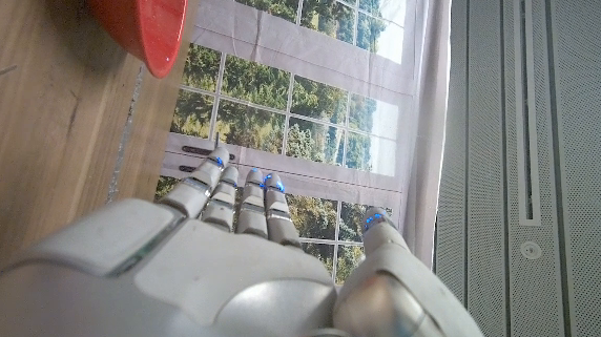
point (575, 27) depth value (mm) = 1121
estimated 3D distance, point (575, 27) to point (520, 276) (mm) = 1088
point (46, 80) z distance from camera (mm) = 163
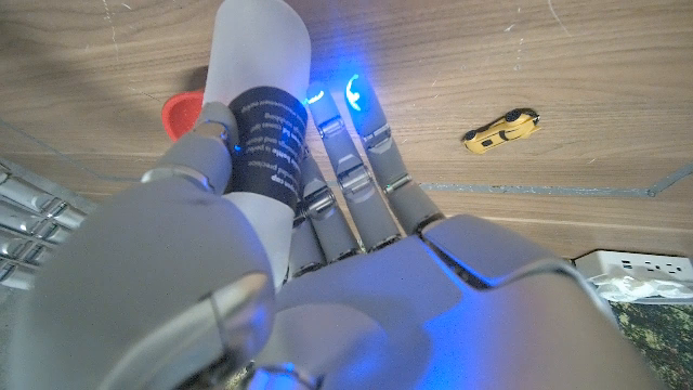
the small yellow toy car located at (500, 128) depth value (mm) = 259
estimated 3D distance, the small yellow toy car located at (500, 128) to point (519, 115) (mm) = 19
point (483, 24) z distance from camera (mm) = 194
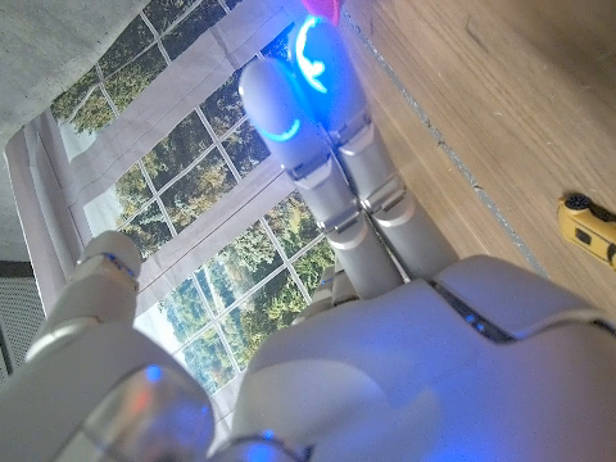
point (108, 67) depth value (mm) = 884
estimated 3D distance, point (440, 159) to point (493, 194) (mm) = 87
point (493, 194) z distance from camera (mm) = 260
